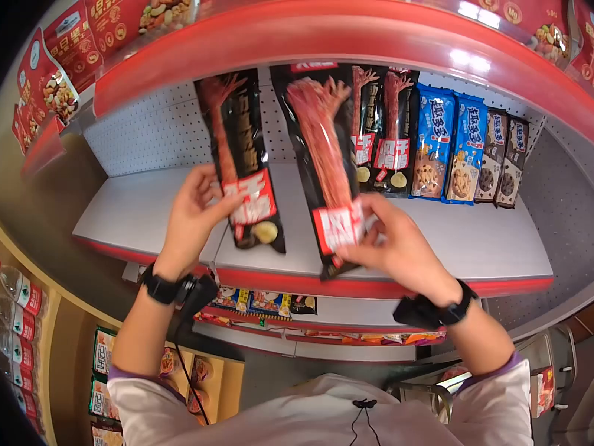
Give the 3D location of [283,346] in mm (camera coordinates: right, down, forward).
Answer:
(-97, 739, 1230)

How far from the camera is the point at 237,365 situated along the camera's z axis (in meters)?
1.315

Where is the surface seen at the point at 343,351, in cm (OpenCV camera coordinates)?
(27.1, 78.6, 122.1)

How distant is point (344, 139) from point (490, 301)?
2.840ft

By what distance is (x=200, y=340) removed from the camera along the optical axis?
56.32 inches

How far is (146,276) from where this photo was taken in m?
0.222

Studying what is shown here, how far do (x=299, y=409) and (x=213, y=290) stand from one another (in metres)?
0.263

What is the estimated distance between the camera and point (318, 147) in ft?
0.613

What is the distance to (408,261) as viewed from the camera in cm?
19.5

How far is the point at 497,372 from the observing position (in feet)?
0.518

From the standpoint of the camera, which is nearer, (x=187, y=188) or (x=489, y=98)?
(x=187, y=188)

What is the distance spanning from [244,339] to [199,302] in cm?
122.6

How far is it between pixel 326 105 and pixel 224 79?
0.369ft

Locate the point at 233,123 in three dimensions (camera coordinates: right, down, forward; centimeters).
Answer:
(-6.8, -10.3, 21.5)

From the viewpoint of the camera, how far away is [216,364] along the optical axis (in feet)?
3.385

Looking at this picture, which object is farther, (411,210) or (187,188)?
(411,210)

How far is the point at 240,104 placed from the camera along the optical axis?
0.205 meters

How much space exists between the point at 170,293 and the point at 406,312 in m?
0.285

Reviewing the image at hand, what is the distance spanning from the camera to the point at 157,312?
224 millimetres

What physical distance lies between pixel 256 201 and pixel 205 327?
144.5 cm
